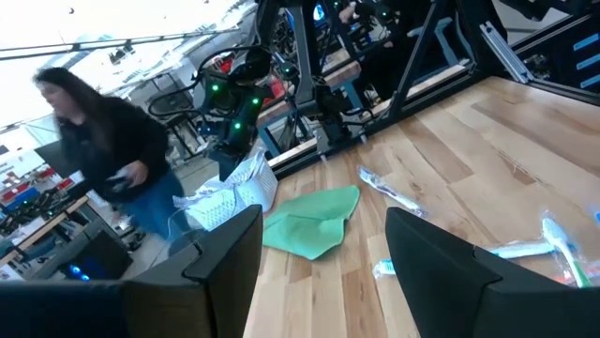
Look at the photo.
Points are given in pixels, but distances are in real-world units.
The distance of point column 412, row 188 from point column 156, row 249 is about 331cm.
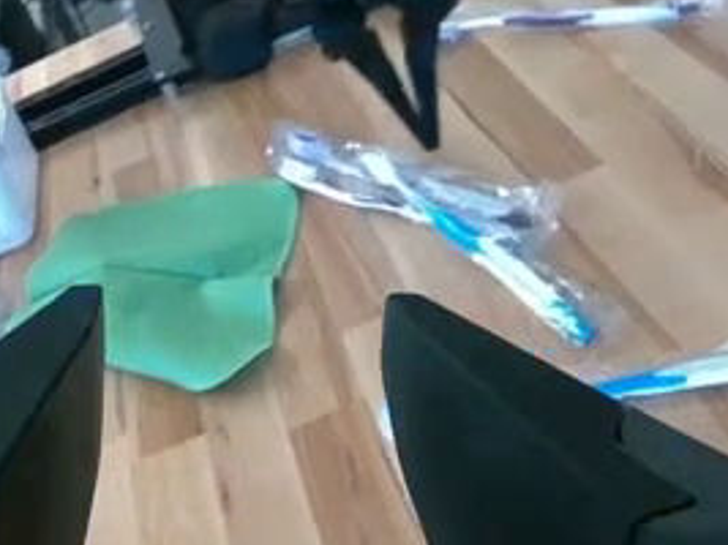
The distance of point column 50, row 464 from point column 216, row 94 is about 68cm.
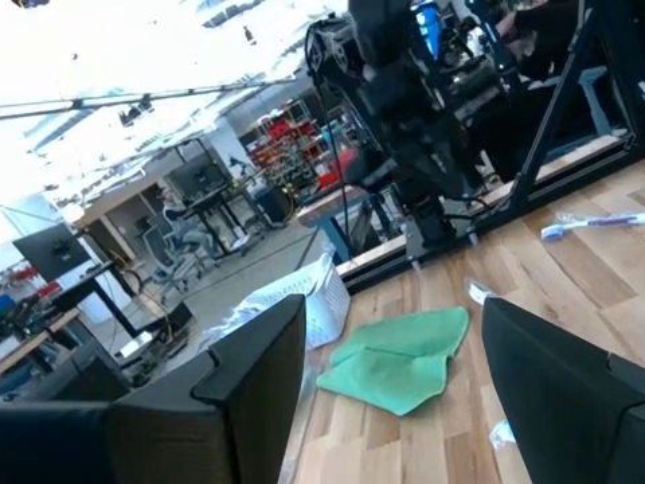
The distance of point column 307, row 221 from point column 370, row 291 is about 106cm.
